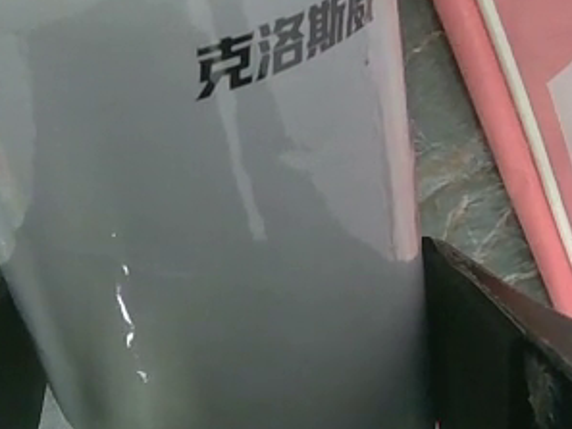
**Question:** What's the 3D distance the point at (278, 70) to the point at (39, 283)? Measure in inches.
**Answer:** Close to 1.7 in.

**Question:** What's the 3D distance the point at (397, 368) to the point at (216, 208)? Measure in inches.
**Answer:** Close to 1.7 in.

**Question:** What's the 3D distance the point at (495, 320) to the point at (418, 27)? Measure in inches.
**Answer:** Close to 2.9 in.

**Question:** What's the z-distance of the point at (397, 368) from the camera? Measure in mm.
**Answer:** Its depth is about 118 mm.

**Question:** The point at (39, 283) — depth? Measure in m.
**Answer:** The camera is 0.101 m from the point at (39, 283).

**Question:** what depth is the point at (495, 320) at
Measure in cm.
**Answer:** 10.7 cm, roughly.

